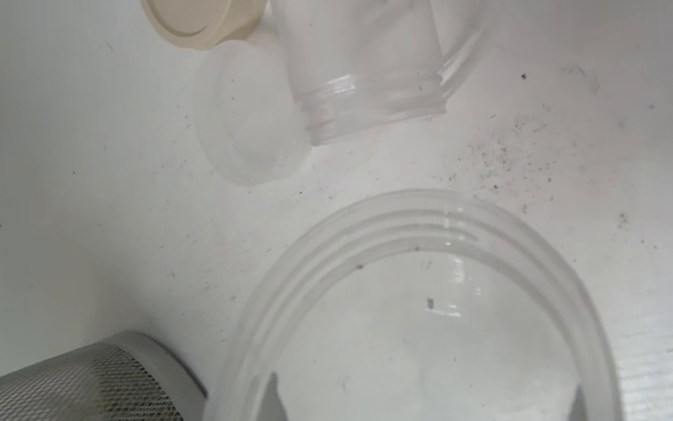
Quick one: depth of the spot at (636, 307) in millimeters? Just the number.
144
Guess how far the spot at (598, 113) is from the lens. Give it in millimeters. Just the number.
137
From the camera, how far is the spot at (487, 59) in millimeters? Just the number.
158
So how far away from us is the spot at (172, 155) in this picture in millimeters? Just the number.
298
Range to the spot at (26, 131) in millimeters? Just the number.
417
